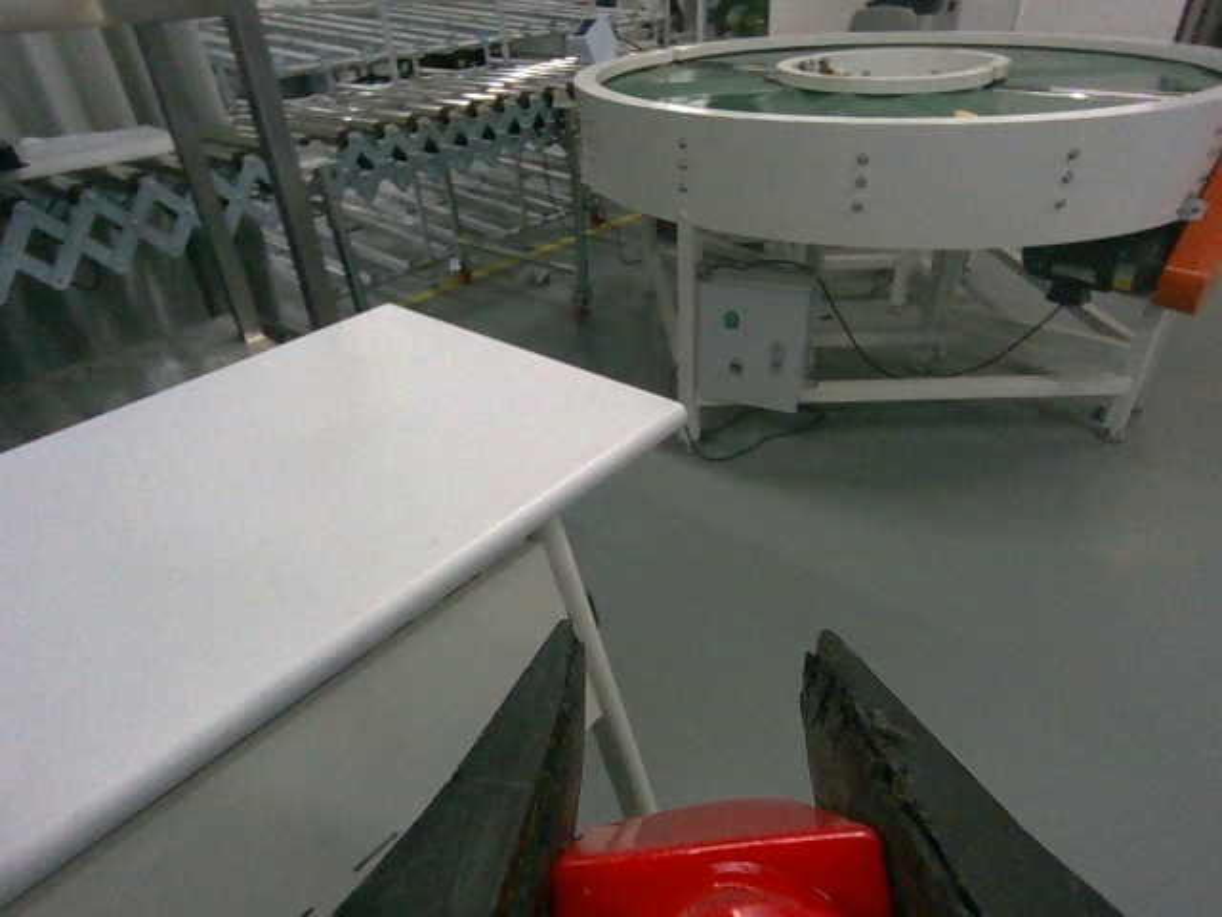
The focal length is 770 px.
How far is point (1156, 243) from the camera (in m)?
1.635
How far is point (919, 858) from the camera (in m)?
0.066
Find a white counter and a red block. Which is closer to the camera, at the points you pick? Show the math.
White counter: pixel (251, 497), depth ≈ 64.2 cm
Red block: pixel (724, 862), depth ≈ 6.9 cm
Depths: 6.9 < 64.2
Closer: red block
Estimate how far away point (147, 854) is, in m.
0.465
